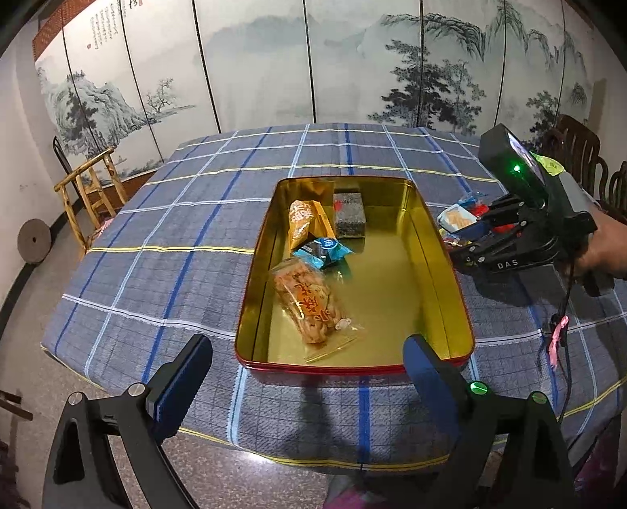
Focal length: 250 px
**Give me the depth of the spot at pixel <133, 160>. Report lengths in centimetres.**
127 centimetres

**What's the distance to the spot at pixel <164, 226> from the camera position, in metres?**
0.35 metres

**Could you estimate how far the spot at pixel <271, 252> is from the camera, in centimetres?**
26 centimetres

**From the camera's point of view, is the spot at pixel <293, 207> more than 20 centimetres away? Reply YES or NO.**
YES

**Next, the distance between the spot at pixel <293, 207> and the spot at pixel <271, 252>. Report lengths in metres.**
0.06 metres

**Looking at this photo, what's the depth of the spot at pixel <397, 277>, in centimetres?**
25 centimetres

